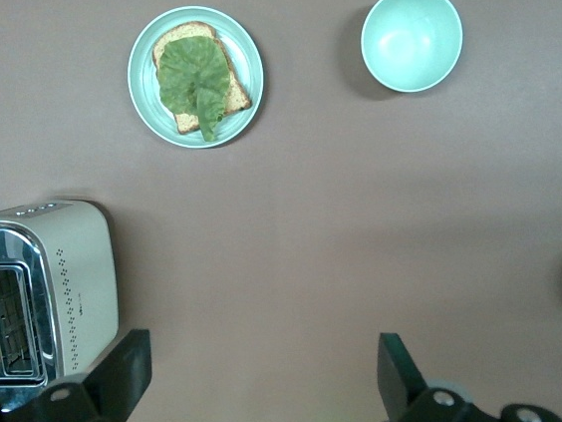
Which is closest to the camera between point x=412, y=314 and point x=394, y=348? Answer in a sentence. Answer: Comparing how far point x=412, y=314 and point x=394, y=348 are from the camera, the nearer is point x=394, y=348.
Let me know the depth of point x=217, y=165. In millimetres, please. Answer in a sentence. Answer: The depth of point x=217, y=165 is 606 millimetres.
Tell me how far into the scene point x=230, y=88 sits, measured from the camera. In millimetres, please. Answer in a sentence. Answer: In camera coordinates, point x=230, y=88 has a depth of 558 millimetres.
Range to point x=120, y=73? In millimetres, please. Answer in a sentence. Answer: In this image, the depth of point x=120, y=73 is roughly 586 millimetres.
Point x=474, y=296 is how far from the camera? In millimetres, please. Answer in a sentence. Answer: The range from the camera to point x=474, y=296 is 626 millimetres.
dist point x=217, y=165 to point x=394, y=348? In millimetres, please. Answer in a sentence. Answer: Taking depth into account, point x=217, y=165 and point x=394, y=348 are 506 millimetres apart.
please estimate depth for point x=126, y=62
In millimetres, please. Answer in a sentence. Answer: The picture puts point x=126, y=62 at a depth of 582 millimetres.
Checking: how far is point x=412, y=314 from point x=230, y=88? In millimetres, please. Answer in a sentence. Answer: Point x=230, y=88 lies at a distance from point x=412, y=314 of about 461 millimetres.
